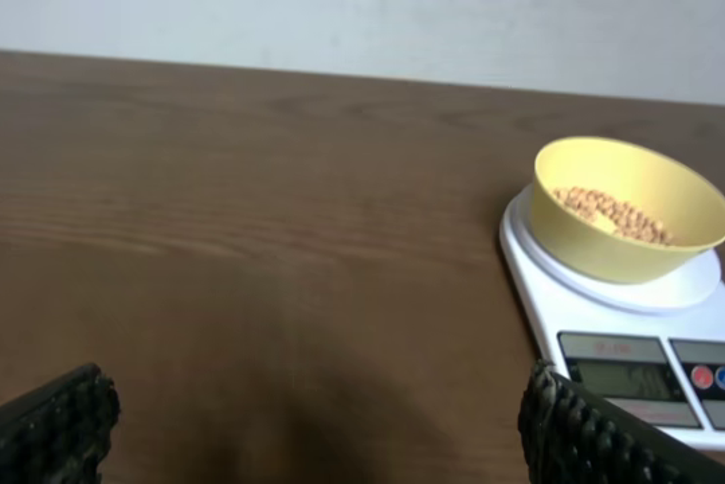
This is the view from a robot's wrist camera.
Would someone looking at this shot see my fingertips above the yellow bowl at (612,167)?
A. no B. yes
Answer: A. no
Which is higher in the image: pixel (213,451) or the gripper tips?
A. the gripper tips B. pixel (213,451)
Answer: A. the gripper tips
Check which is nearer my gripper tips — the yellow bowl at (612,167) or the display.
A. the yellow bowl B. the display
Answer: B. the display
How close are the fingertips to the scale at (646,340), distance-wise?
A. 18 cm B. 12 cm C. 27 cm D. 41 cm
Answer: C. 27 cm
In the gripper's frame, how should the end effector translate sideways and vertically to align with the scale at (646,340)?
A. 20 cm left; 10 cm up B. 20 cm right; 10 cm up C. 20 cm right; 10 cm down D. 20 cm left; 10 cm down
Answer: C. 20 cm right; 10 cm down
